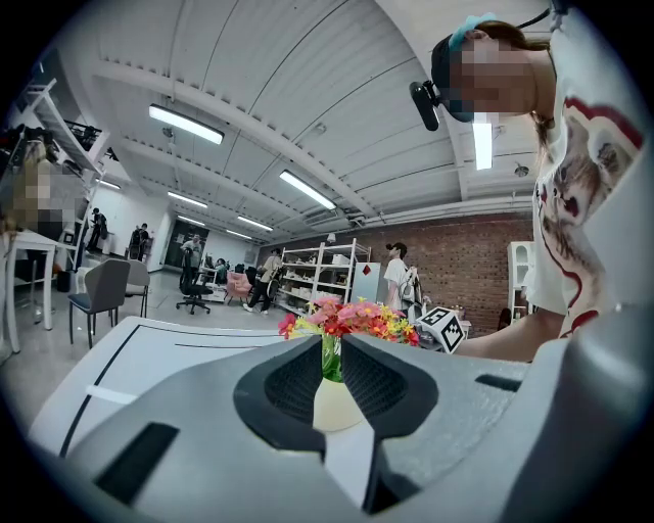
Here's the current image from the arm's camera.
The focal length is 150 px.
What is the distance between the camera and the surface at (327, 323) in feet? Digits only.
0.6
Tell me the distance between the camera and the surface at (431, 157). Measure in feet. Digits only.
5.8
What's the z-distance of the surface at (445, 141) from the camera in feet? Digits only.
4.7
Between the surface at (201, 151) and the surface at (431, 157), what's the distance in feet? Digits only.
13.4
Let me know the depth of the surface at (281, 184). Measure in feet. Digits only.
10.5
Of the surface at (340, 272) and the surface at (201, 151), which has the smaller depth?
surface at (201, 151)
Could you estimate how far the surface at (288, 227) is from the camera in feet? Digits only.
18.5
